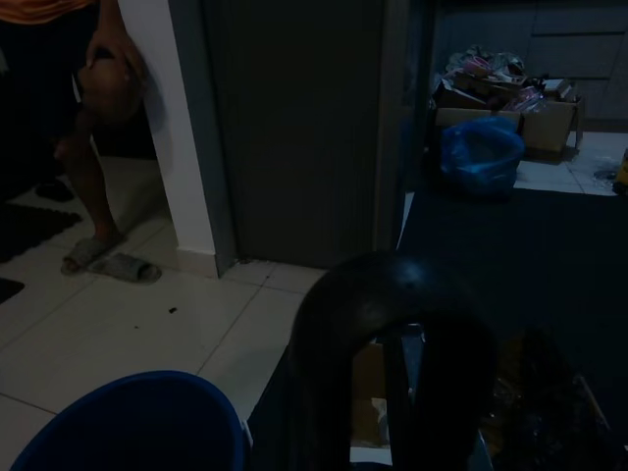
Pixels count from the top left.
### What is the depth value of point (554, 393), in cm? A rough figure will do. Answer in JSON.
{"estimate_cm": 56}

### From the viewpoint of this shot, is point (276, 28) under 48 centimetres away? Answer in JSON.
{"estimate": false}

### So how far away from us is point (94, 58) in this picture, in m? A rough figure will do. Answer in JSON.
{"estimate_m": 0.91}

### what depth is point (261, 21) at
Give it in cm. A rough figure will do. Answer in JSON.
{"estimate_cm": 94}

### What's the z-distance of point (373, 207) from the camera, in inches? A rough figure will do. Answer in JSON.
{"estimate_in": 44}

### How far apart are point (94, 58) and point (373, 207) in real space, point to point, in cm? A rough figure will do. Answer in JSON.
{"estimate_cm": 78}

